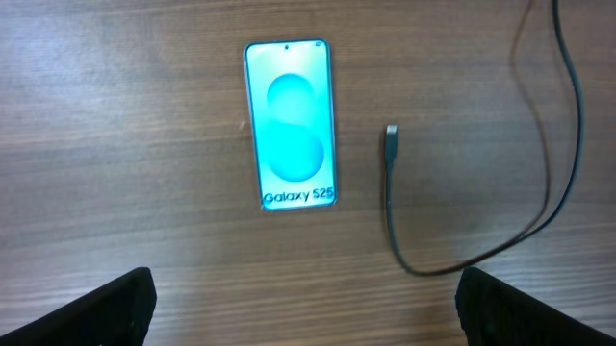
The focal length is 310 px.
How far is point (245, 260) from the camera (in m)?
0.305
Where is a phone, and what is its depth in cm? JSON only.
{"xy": [287, 65], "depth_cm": 26.1}
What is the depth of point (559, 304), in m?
0.363
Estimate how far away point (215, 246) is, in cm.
29.8
